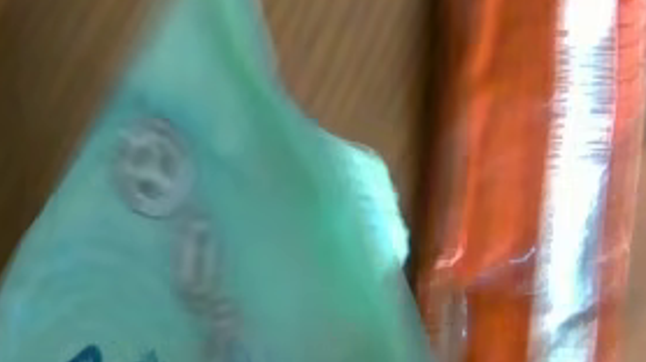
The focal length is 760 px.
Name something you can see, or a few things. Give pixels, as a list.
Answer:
- green packet [194,356]

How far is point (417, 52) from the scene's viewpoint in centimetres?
20.2

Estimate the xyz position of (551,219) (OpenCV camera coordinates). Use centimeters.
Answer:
(5.1, 0.9, 18.8)

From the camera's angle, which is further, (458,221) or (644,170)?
(644,170)

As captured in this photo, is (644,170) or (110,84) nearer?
(110,84)

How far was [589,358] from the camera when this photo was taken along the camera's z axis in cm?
18.4

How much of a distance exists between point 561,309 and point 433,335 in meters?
0.029

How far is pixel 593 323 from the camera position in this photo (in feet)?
0.611

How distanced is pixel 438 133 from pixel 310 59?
3.6 cm

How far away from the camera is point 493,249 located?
0.185 m

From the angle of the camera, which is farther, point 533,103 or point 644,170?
point 644,170

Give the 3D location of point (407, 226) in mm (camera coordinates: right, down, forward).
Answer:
(20, 11, 194)

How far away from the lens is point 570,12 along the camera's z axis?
193 millimetres

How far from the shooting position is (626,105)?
194 mm

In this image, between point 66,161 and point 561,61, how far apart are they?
11.7 centimetres

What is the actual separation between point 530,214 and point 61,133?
4.36 inches

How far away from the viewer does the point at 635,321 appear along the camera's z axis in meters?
0.216

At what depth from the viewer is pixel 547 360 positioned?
0.182m
